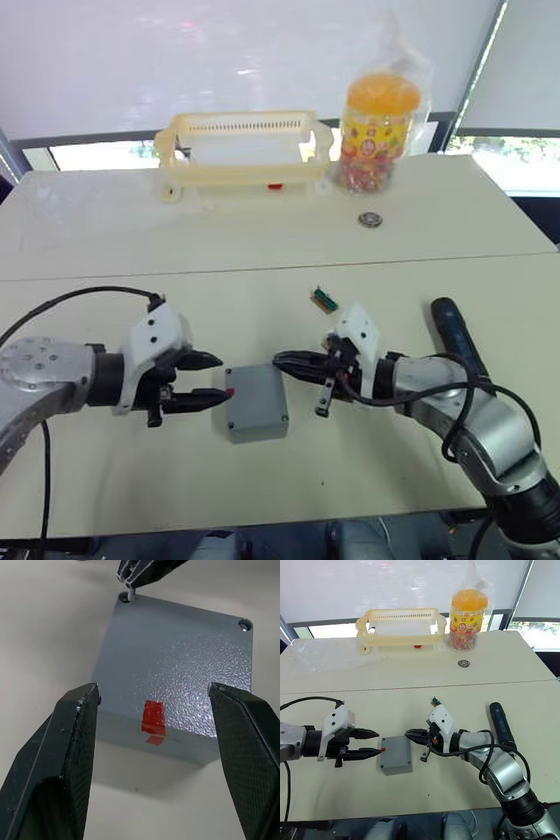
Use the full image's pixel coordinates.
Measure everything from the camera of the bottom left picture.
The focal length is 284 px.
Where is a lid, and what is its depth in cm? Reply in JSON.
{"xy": [181, 662], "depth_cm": 13.5}
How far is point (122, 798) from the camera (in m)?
0.151
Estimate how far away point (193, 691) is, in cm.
12.9
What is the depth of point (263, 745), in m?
0.062
